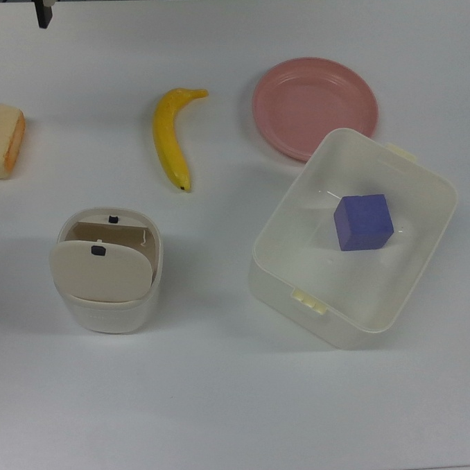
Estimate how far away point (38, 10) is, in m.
0.592
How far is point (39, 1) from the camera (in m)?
0.584
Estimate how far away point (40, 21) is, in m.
0.603
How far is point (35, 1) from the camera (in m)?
0.585
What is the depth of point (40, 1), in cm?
58.6
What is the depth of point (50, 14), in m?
0.601
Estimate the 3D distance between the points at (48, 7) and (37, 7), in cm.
1.0
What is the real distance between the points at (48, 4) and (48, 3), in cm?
0.2
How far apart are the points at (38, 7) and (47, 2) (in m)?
0.010
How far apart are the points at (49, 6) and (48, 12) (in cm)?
0.8
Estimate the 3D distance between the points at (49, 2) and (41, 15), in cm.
1.6
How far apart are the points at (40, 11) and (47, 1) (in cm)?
1.2
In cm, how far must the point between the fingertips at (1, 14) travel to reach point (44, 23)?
5.0
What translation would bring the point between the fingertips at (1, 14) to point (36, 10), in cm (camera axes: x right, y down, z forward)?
4.1, 0.6, -2.9
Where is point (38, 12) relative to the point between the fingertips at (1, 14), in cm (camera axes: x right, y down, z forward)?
4.3, 0.8, -2.8
